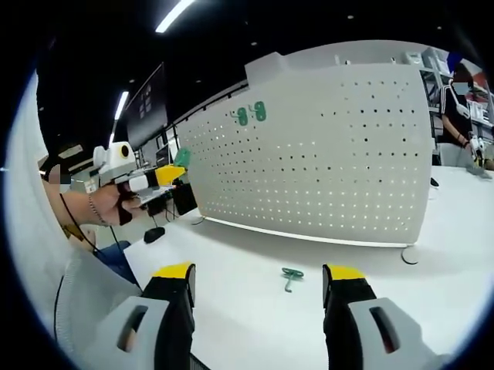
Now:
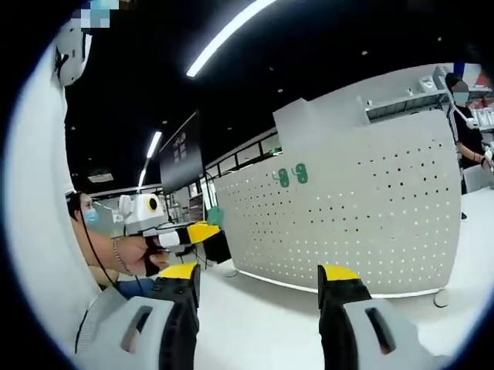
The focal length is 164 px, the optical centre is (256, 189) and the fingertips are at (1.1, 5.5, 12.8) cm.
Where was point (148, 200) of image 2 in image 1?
[120, 147]
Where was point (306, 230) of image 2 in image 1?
[267, 171]
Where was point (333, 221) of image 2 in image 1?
[294, 162]
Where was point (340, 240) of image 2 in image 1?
[304, 184]
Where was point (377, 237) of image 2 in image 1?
[342, 181]
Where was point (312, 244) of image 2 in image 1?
[275, 188]
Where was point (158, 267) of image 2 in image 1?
[131, 214]
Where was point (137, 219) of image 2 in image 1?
[109, 167]
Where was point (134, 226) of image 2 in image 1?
[107, 174]
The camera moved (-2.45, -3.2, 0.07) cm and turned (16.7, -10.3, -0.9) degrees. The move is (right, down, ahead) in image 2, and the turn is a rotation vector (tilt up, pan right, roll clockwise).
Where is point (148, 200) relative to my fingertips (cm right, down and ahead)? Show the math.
In image 1: (120, 147)
Lens distortion: too large to triangulate
Depth by eye ≈ 24.7 cm
Right of the camera ≈ -19.2 cm
Down from the camera ≈ 1.9 cm
From the fingertips = (right, down, depth) − fingertips = (-19.2, 1.9, 24.7) − (1.1, 5.5, 12.8) = (-20.3, -3.6, 11.9) cm
Between the fingers? no
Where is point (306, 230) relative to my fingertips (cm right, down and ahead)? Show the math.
In image 1: (267, 171)
Lens distortion: too large to triangulate
Depth by eye ≈ 36.2 cm
Right of the camera ≈ 11.7 cm
Down from the camera ≈ 9.5 cm
From the fingertips = (right, down, depth) − fingertips = (11.7, 9.5, 36.2) − (1.1, 5.5, 12.8) = (10.6, 4.0, 23.4) cm
Between the fingers? no
